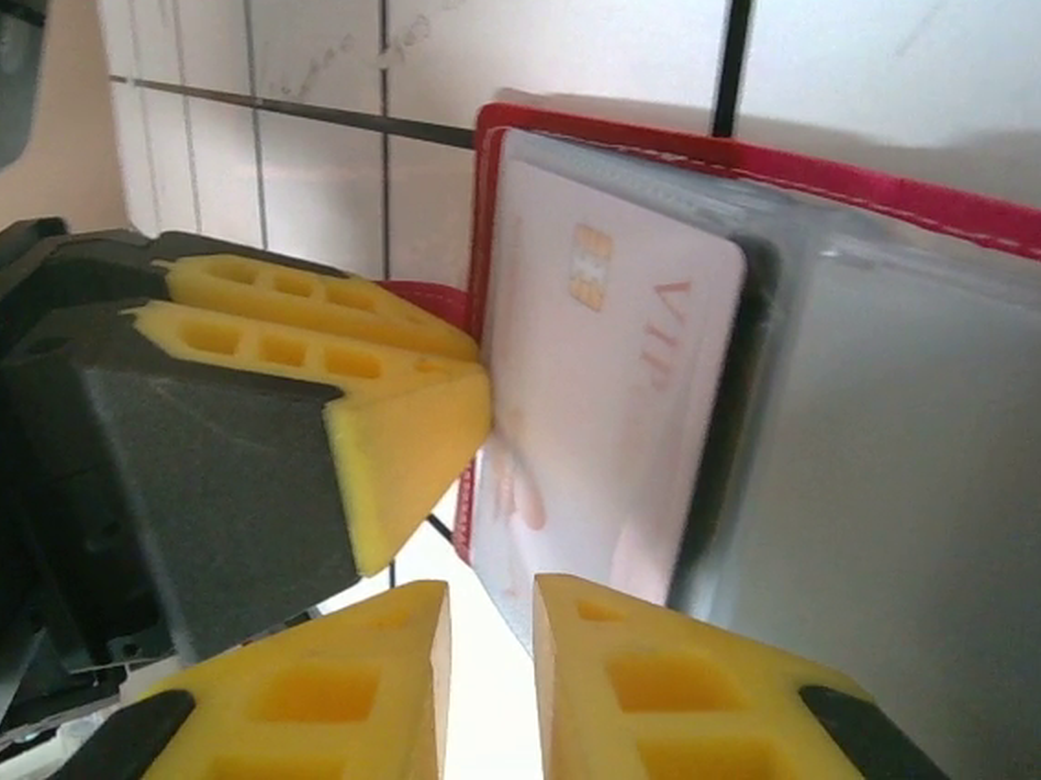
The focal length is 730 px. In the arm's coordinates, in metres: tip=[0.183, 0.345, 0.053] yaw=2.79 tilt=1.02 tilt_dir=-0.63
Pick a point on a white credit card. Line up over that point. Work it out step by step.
White credit card: at (612, 294)
Spot straight below the gripper: (646, 554)
Error right in the picture ~ -0.010 m
Error up in the picture ~ 0.038 m
Picture right, in the arm's axes = (cos(yaw), sin(yaw)) = (cos(2.79), sin(2.79)) = (-0.939, 0.344)
Picture up, in the arm's axes = (-sin(yaw), cos(yaw)) = (-0.344, -0.939)
Move = error right * picture right + error up * picture up = -0.010 * (-0.939, 0.344) + 0.038 * (-0.344, -0.939) = (-0.004, -0.039) m
Target = tip + move = (0.183, 0.345) + (-0.004, -0.039) = (0.179, 0.306) m
Length of the move = sqrt((-0.004)**2 + (-0.039)**2) = 0.039 m
Lined up before moving (within 0.02 m)? 0.039 >= 0.02, so no
